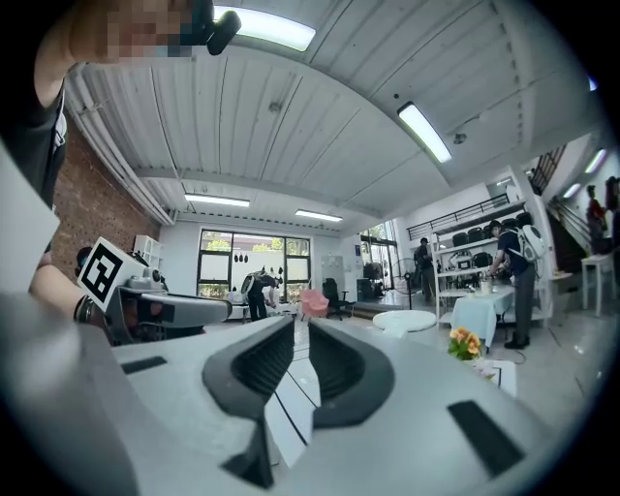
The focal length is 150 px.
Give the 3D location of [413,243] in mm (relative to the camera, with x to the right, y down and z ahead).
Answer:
(4441, -163, 5079)

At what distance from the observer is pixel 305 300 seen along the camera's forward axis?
3734mm

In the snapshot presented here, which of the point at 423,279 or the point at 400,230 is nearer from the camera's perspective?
the point at 423,279

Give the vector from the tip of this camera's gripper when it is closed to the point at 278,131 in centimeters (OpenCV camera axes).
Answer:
(-29.0, -149.9, 142.3)

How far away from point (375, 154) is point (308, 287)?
13.871ft

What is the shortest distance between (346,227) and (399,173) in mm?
2824

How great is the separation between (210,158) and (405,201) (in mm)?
4127

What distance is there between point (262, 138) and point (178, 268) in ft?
12.253

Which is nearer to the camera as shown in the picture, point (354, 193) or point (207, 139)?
point (207, 139)

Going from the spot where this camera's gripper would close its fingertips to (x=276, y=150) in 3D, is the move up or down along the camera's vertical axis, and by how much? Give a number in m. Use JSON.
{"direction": "up", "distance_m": 1.429}

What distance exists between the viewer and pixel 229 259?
398.0 centimetres

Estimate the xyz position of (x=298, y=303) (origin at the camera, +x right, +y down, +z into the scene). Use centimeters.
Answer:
(-11.6, 175.2, 441.3)

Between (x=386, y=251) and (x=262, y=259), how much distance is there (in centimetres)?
469.9

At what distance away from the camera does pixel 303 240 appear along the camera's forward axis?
5120mm

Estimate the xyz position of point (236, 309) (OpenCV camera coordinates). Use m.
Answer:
(-1.717, 1.620, 3.494)

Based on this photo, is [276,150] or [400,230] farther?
[400,230]

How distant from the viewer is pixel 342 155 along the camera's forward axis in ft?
6.366

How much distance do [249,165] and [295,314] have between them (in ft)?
13.324

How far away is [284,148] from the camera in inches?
71.40

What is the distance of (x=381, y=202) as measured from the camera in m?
3.261

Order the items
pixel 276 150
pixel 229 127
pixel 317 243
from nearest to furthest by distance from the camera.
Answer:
pixel 229 127 → pixel 276 150 → pixel 317 243

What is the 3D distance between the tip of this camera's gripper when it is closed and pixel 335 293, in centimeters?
427.2

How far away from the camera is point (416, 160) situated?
1.826 metres

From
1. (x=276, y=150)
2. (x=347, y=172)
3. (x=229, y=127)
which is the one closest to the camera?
(x=229, y=127)

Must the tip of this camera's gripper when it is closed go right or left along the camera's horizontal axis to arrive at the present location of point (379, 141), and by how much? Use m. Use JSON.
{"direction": "right", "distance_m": 1.060}

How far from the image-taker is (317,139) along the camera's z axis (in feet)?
5.509

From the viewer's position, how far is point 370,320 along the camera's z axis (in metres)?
3.254
